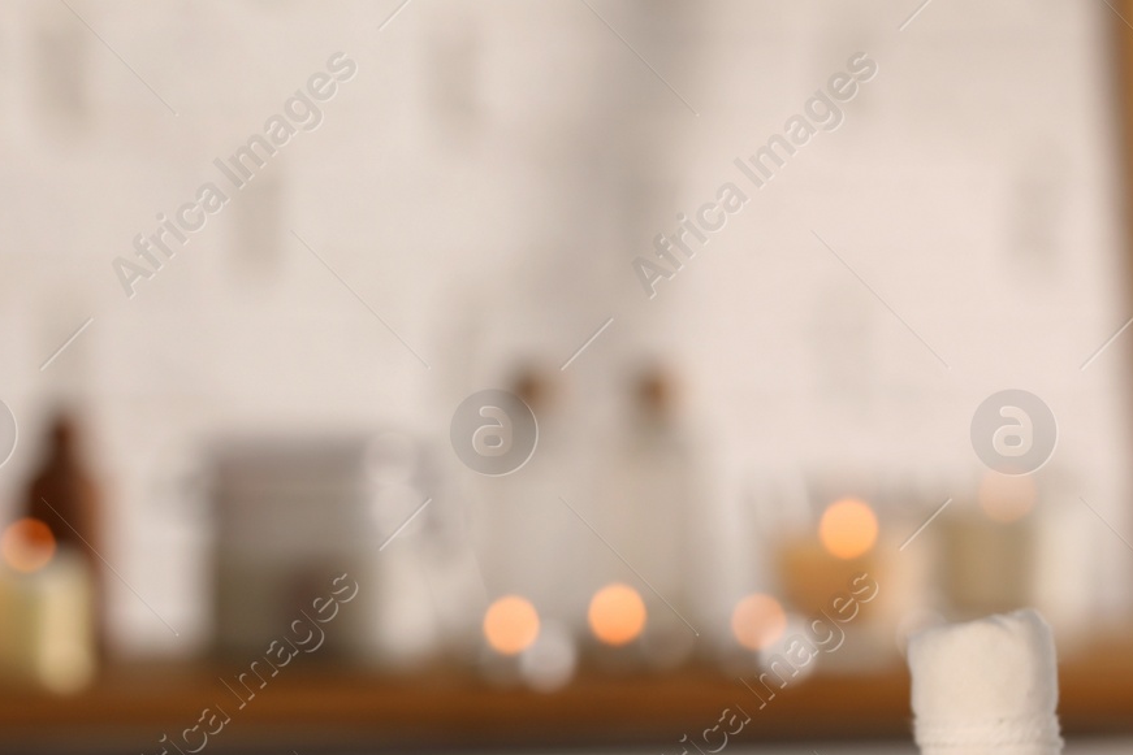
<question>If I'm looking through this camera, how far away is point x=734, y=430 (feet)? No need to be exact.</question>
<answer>9</answer>
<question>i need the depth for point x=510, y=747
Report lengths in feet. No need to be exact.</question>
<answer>6</answer>
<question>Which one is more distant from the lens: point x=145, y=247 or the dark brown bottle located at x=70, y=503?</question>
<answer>point x=145, y=247</answer>
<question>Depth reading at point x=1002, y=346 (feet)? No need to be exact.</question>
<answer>9</answer>
